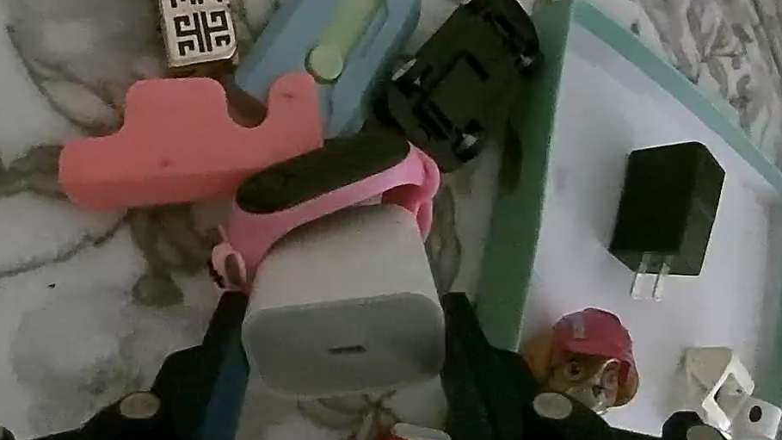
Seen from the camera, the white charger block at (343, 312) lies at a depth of 10.3 centimeters.
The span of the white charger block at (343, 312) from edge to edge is 4.0 centimeters.
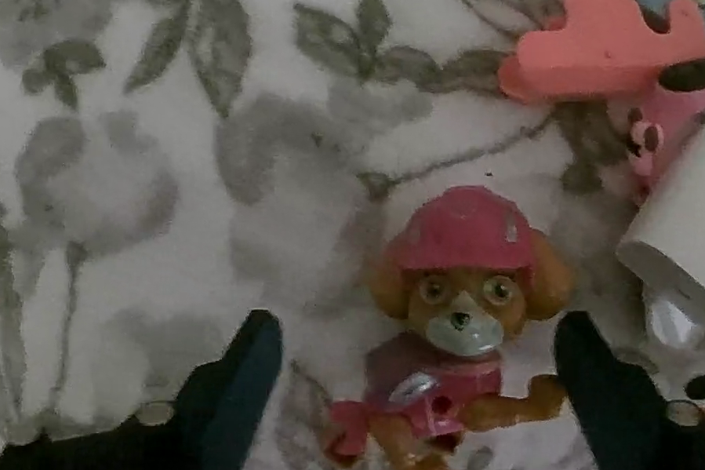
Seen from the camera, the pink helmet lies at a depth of 10.2 centimeters.
